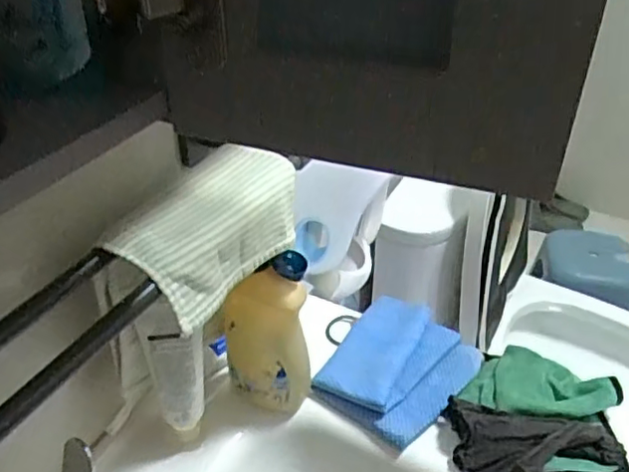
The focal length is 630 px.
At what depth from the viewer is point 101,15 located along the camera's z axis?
13.04 inches

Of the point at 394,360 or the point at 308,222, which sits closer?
the point at 394,360

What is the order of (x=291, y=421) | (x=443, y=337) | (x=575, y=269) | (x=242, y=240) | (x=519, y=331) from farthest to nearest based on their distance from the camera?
(x=575, y=269) > (x=519, y=331) > (x=443, y=337) > (x=291, y=421) > (x=242, y=240)

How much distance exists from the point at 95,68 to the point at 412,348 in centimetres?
44.8

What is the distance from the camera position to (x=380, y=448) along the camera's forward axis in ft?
1.971

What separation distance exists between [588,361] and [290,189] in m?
0.995

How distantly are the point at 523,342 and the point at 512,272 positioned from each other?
16.9cm

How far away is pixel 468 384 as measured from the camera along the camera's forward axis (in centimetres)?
64.1

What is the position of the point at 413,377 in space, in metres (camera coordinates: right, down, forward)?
(0.100, 0.144, 0.642)

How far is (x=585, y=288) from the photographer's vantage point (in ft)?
5.008

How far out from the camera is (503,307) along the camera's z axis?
129.7 centimetres

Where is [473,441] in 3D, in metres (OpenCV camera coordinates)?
(0.145, 0.189, 0.581)

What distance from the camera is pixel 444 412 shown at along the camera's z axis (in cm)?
62.4

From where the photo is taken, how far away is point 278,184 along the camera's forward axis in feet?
1.625

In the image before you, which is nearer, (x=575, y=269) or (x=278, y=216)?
(x=278, y=216)

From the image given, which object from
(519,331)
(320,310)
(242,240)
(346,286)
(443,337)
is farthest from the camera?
(519,331)

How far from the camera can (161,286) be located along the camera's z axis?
40.9cm

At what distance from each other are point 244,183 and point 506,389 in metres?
0.339

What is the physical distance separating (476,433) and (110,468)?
338 millimetres

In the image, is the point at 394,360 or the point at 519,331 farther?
the point at 519,331

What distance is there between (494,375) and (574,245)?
3.181 ft

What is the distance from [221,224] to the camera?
45.7 centimetres

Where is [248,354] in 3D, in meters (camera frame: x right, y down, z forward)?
(-0.064, 0.113, 0.600)
